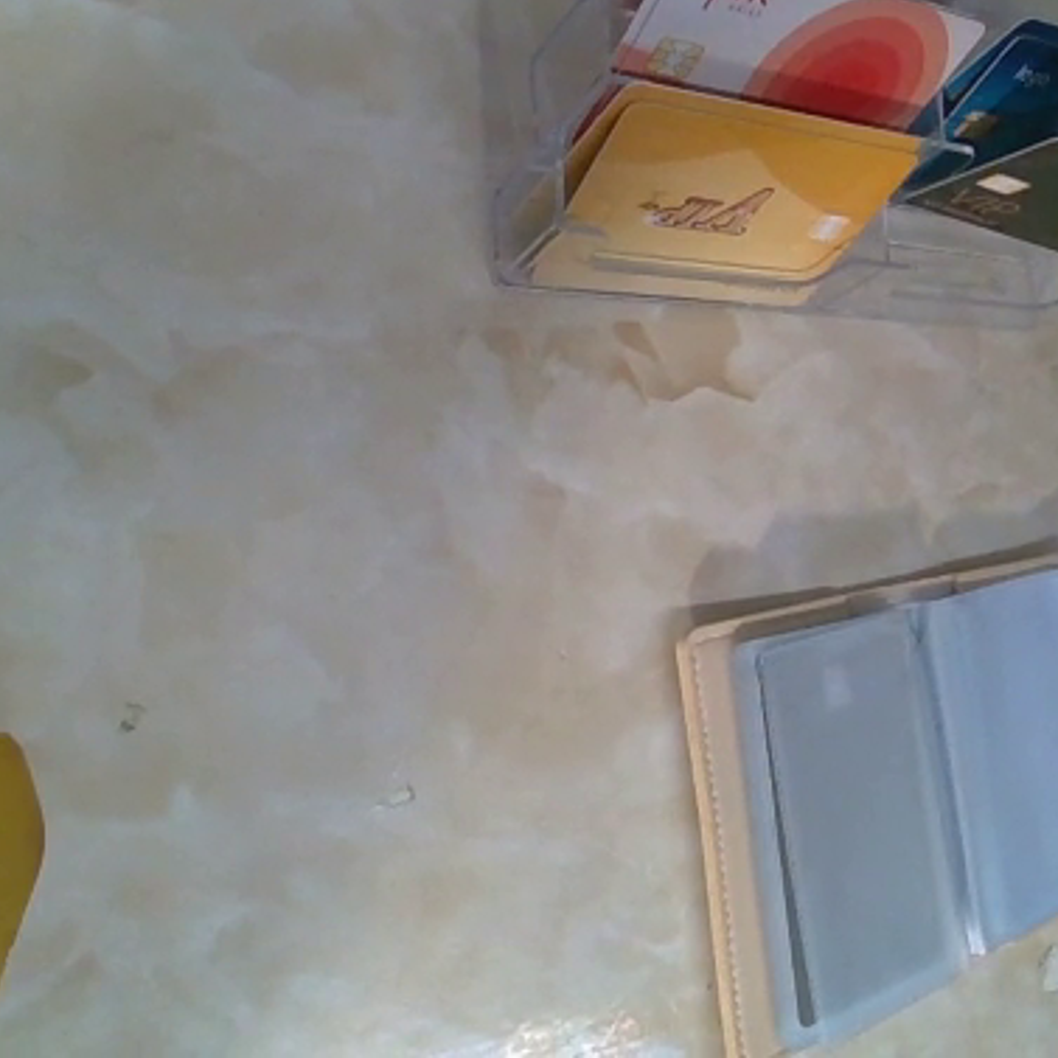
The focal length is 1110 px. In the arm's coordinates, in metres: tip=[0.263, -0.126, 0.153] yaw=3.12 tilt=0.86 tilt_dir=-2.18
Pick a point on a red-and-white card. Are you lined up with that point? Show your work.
Red-and-white card: at (798, 26)
Where the gripper would land, going straight down: (183, 710)
Offset right in the image ≈ 0.099 m
Offset up in the image ≈ 0.142 m
Image right, in the arm's axes = (cos(yaw), sin(yaw)) = (cos(3.12), sin(3.12)) = (-1.000, 0.022)
Image up, in the arm's axes = (-sin(yaw), cos(yaw)) = (-0.022, -1.000)
Move = offset right · image right + offset up · image up = 0.099 · (-1.000, 0.022) + 0.142 · (-0.022, -1.000) = (-0.102, -0.140) m
Goal = tip + move = (0.263, -0.126) + (-0.102, -0.140) = (0.161, -0.266) m
Distance to move = √((-0.102)² + (-0.140)²) = 0.173 m
Lined up (within 0.02 m)? 0.173 ≥ 0.02, so no
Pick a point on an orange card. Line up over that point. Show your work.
Orange card: at (722, 197)
Where the gripper would land, going straight down: (183, 710)
Offset right in the image ≈ 0.102 m
Offset up in the image ≈ 0.113 m
Image right, in the arm's axes = (cos(yaw), sin(yaw)) = (cos(3.12), sin(3.12)) = (-1.000, 0.022)
Image up, in the arm's axes = (-sin(yaw), cos(yaw)) = (-0.022, -1.000)
Move = offset right · image right + offset up · image up = 0.102 · (-1.000, 0.022) + 0.113 · (-0.022, -1.000) = (-0.104, -0.111) m
Goal = tip + move = (0.263, -0.126) + (-0.104, -0.111) = (0.159, -0.237) m
Distance to move = √((-0.104)² + (-0.111)²) = 0.152 m
Lined up to begin with (within 0.02 m)? 0.152 ≥ 0.02, so no
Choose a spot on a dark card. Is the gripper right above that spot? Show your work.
Dark card: at (1042, 197)
Where the gripper would land, going straight down: (183, 710)
Offset right in the image ≈ 0.186 m
Offset up in the image ≈ 0.125 m
Image right, in the arm's axes = (cos(yaw), sin(yaw)) = (cos(3.12), sin(3.12)) = (-1.000, 0.022)
Image up, in the arm's axes = (-sin(yaw), cos(yaw)) = (-0.022, -1.000)
Move = offset right · image right + offset up · image up = 0.186 · (-1.000, 0.022) + 0.125 · (-0.022, -1.000) = (-0.189, -0.121) m
Goal = tip + move = (0.263, -0.126) + (-0.189, -0.121) = (0.074, -0.247) m
Distance to move = √((-0.189)² + (-0.121)²) = 0.224 m
Lined up (within 0.02 m)? 0.224 ≥ 0.02, so no
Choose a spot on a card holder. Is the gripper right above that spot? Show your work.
Card holder: at (905, 789)
Where the gripper would land, going straight down: (183, 710)
Offset right in the image ≈ 0.183 m
Offset up in the image ≈ -0.023 m
Image right, in the arm's axes = (cos(yaw), sin(yaw)) = (cos(3.12), sin(3.12)) = (-1.000, 0.022)
Image up, in the arm's axes = (-sin(yaw), cos(yaw)) = (-0.022, -1.000)
Move = offset right · image right + offset up · image up = 0.183 · (-1.000, 0.022) + (-0.023) · (-0.022, -1.000) = (-0.182, 0.027) m
Goal = tip + move = (0.263, -0.126) + (-0.182, 0.027) = (0.081, -0.099) m
Distance to move = √((-0.182)² + 0.027²) = 0.184 m
Lined up (within 0.02 m)? 0.184 ≥ 0.02, so no
